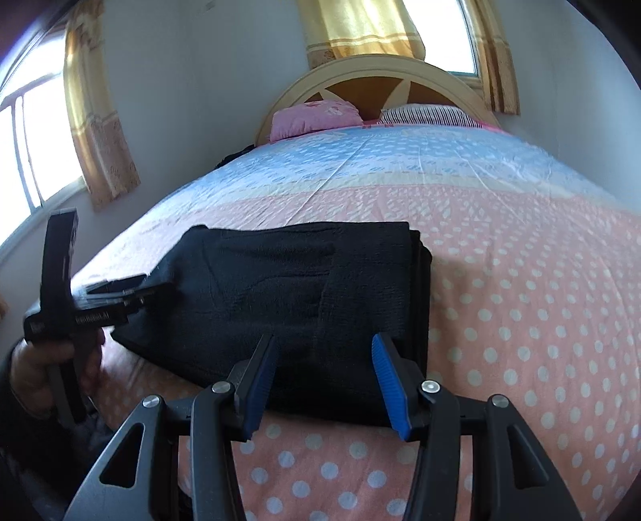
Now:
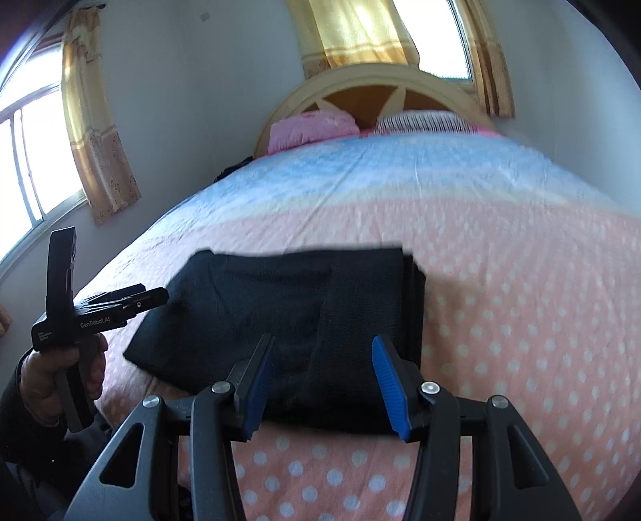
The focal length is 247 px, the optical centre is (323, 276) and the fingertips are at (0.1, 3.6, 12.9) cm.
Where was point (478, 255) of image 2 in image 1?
[485, 240]
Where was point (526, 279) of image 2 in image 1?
[534, 265]
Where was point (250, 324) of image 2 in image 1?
[245, 305]
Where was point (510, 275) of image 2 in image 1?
[518, 261]
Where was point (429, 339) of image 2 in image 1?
[436, 322]
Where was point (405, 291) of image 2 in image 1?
[410, 268]
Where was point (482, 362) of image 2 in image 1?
[491, 347]
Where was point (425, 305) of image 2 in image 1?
[431, 287]
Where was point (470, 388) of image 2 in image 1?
[480, 374]
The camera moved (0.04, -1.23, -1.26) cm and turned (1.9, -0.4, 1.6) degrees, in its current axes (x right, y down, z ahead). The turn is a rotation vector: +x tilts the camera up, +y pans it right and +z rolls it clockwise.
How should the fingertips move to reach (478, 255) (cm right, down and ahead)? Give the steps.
Same point in image 1: (485, 240)
Lens distortion: too large to triangulate
Depth by eye ≈ 22.0 cm
Right of the camera ≈ 16.2 cm
Down from the camera ≈ -2.2 cm
Offset = (right, down, depth) − fingertips = (16.2, -2.2, 22.0) − (0.1, 3.6, 12.9) = (16.1, -5.8, 9.1) cm
Between the fingers? no
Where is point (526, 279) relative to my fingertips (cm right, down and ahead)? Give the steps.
Same point in image 1: (534, 265)
Lens distortion: too large to triangulate
Depth by eye ≈ 17.1 cm
Right of the camera ≈ 18.7 cm
Down from the camera ≈ 0.3 cm
Offset = (right, down, depth) − fingertips = (18.7, 0.3, 17.1) − (0.1, 3.6, 12.9) = (18.6, -3.3, 4.2) cm
Between the fingers? no
